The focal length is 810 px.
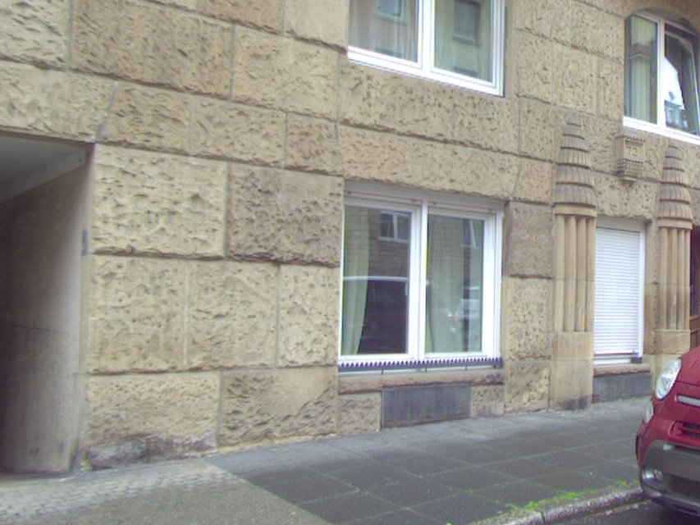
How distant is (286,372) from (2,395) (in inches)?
126

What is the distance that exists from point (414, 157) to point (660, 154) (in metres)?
3.82

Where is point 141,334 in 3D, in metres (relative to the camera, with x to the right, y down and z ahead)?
(-1.51, 0.52, 6.34)

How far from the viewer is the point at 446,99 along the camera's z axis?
790cm

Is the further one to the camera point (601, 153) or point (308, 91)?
point (601, 153)

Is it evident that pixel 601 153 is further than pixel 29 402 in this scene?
Yes

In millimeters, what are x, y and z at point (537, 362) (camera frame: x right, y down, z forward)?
(2001, 1023, 8481)

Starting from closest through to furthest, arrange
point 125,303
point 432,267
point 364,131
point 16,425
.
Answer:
1. point 125,303
2. point 364,131
3. point 16,425
4. point 432,267

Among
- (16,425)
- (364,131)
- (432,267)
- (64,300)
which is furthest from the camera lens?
(432,267)

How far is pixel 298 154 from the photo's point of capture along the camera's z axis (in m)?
7.06

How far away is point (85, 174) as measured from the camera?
6.43m

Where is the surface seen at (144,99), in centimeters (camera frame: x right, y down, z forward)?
(-150, -117, 640)

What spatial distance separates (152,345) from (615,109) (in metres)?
5.88

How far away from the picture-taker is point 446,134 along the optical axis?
26.0 feet

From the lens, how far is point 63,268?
687 cm

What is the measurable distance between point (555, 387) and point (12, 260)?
555 cm

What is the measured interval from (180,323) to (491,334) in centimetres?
336

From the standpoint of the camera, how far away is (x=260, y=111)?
6878mm

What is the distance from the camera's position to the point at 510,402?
8.31 m

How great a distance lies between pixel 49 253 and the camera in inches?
286

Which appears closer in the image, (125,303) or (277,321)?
(125,303)

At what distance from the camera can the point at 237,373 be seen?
6747 mm

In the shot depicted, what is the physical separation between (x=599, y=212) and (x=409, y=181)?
2899 mm
